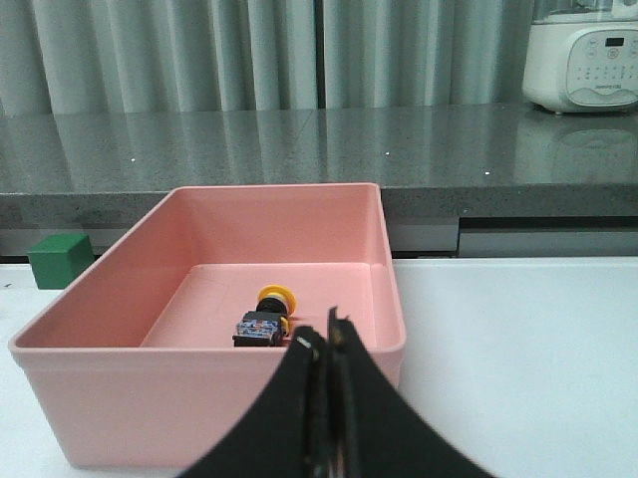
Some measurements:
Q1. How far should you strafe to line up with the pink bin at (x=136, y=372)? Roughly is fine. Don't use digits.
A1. Left: four inches

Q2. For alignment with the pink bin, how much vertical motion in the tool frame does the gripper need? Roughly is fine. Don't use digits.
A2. Down: four inches

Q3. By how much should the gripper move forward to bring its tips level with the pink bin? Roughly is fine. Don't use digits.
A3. Six inches

